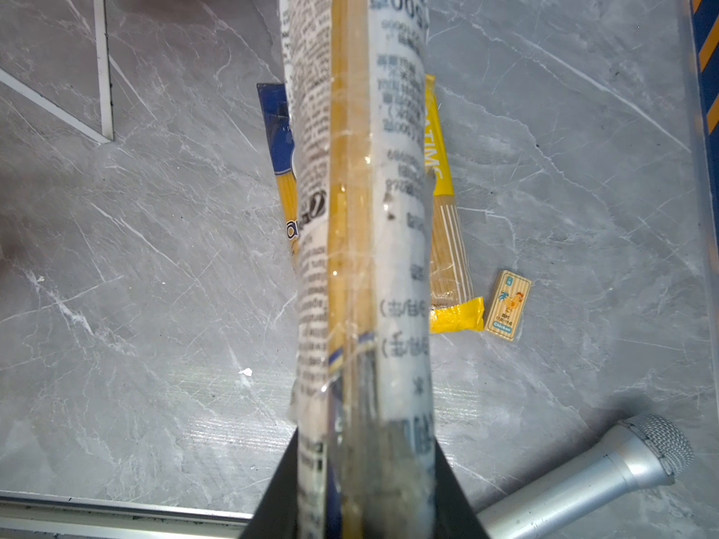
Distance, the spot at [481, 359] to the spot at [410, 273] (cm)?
Approximately 27.4 centimetres.
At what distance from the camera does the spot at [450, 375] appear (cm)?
Approximately 30.4 centimetres.
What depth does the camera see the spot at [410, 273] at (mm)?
Approximately 68 millimetres.
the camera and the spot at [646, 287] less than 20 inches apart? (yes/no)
Yes.
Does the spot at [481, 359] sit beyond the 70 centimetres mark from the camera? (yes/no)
No.
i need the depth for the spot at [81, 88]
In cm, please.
Approximately 37.1 centimetres.
